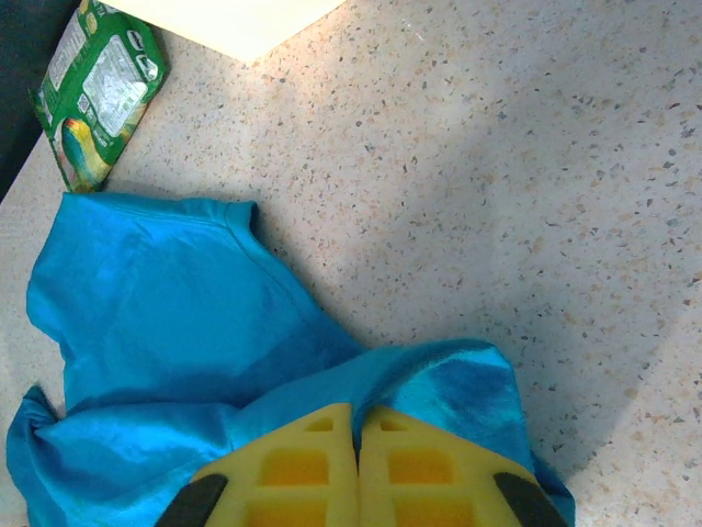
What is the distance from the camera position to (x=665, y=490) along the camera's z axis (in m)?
0.164

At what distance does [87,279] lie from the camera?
1.223 ft

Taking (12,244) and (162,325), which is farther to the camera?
(12,244)

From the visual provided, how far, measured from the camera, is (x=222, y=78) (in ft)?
0.967

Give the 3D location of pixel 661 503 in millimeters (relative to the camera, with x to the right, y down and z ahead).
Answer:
(119, 91, 164)

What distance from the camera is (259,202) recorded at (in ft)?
0.915

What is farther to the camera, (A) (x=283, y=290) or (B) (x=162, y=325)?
(B) (x=162, y=325)

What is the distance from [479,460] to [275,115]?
24.7 centimetres

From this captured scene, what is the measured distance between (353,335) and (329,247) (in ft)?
0.171

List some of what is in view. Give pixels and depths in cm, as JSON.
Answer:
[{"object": "shirt", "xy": [166, 318], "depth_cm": 32.5}, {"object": "green snack packet", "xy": [100, 92], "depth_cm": 34.2}]

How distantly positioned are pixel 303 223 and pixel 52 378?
0.386 meters

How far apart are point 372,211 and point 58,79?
0.326 m

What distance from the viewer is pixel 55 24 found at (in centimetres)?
38.0

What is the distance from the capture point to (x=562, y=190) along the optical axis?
18.0 centimetres

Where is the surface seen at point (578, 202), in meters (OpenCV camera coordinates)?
(0.094, -0.027, 0.177)

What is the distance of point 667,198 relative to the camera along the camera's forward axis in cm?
16.0

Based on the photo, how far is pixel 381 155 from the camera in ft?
0.748

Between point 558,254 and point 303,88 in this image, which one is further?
point 303,88
